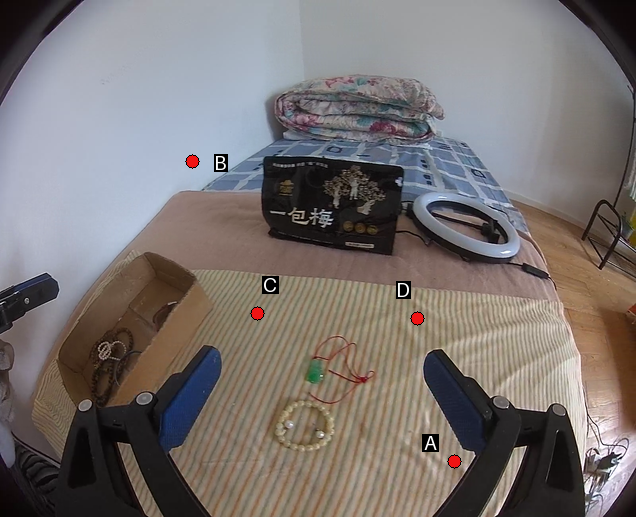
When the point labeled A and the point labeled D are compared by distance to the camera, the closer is the point labeled A.
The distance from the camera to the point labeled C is 0.33 m.
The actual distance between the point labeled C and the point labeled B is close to 0.62 m.
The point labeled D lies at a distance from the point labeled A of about 0.19 m.
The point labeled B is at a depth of 0.64 m.
